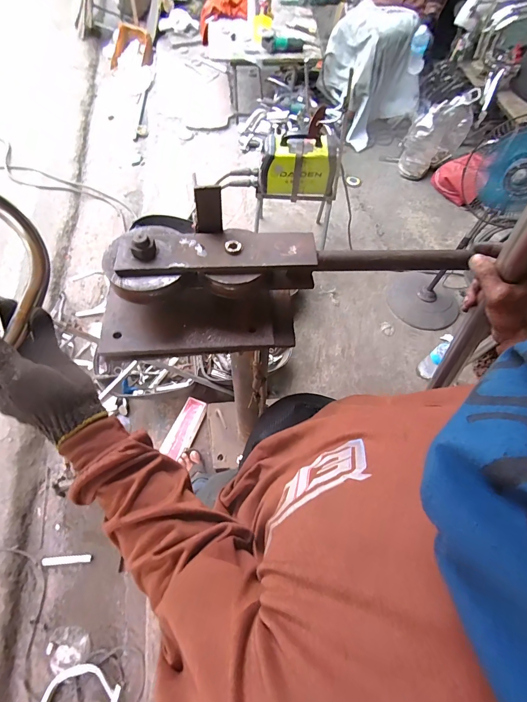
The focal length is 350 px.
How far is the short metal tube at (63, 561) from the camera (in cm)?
126.0
